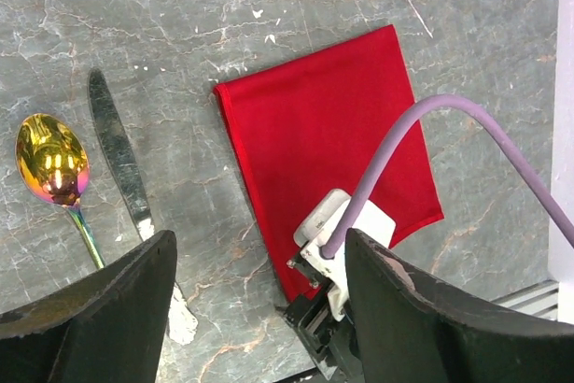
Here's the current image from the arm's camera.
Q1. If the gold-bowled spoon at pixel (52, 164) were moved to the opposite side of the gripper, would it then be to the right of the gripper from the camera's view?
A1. yes

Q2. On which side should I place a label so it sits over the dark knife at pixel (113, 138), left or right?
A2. left

